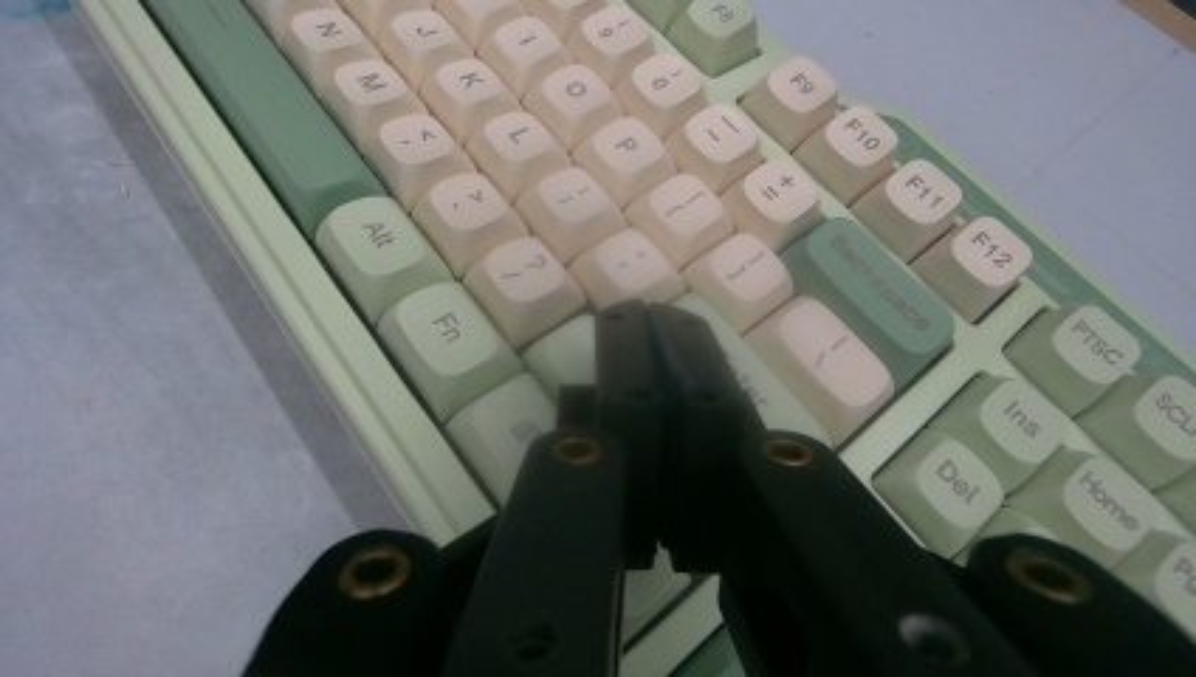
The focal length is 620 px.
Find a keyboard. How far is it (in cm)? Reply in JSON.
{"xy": [593, 181], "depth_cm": 12.8}
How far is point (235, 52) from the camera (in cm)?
13.0
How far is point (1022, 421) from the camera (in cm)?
11.4
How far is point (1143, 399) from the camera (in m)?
0.118
